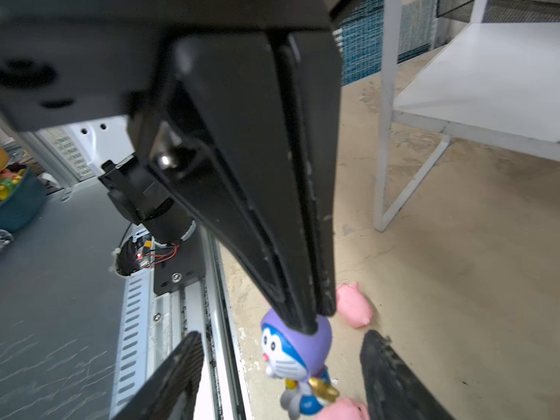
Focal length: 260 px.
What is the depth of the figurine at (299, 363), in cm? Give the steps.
Actual size ≈ 2.2 cm
Opposite edges: (267, 367), (325, 360)
Size in the image = √((325 − 267)² + (367 − 360)²) = 58 px
Depth = focal length × actual size / size in the image = 260 × 2.2 / 58 = 9.9 cm
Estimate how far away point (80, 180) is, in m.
0.602
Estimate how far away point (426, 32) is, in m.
0.703
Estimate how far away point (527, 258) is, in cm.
27.2
